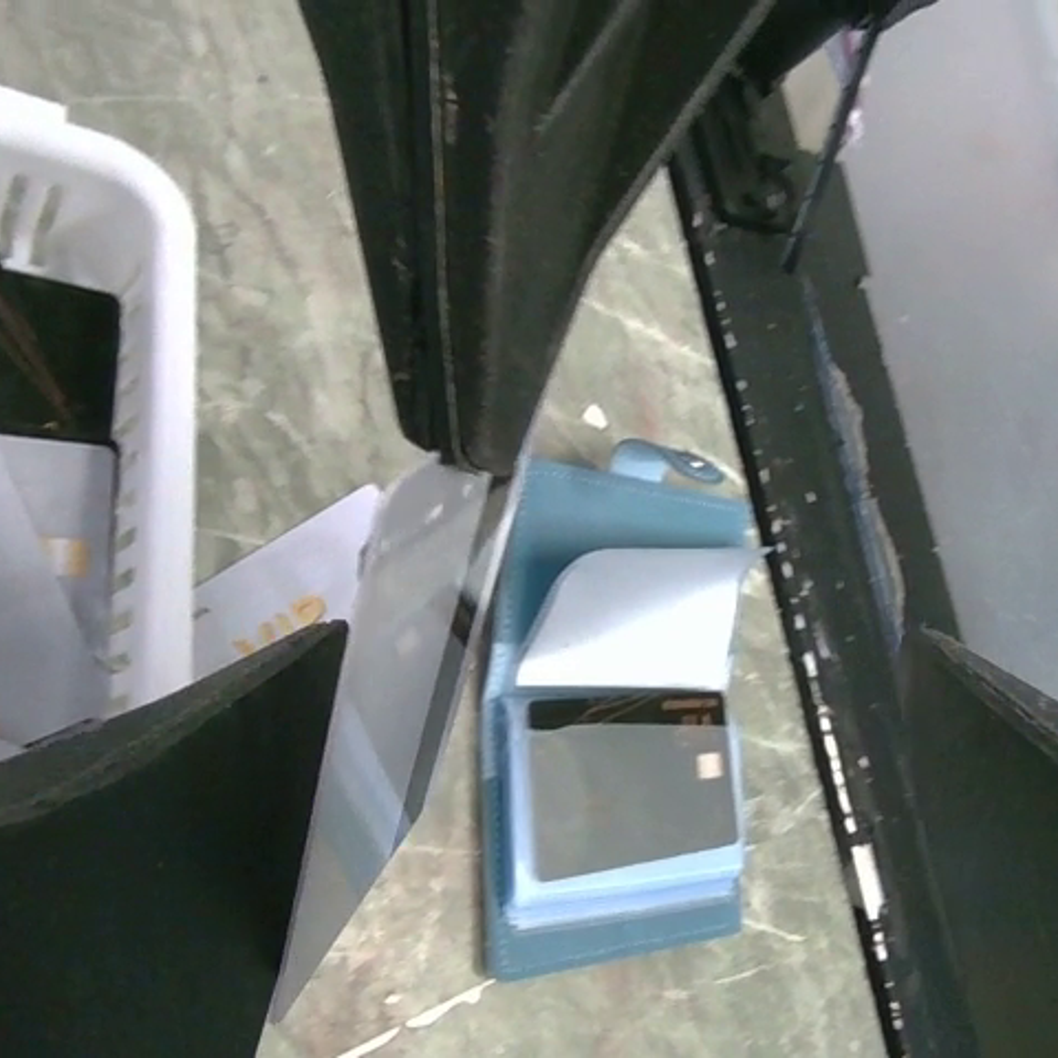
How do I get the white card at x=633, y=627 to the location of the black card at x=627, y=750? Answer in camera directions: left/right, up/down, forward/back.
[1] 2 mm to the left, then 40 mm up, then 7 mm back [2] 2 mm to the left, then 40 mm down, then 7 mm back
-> 2
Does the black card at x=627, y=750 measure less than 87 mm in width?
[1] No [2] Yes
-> 2
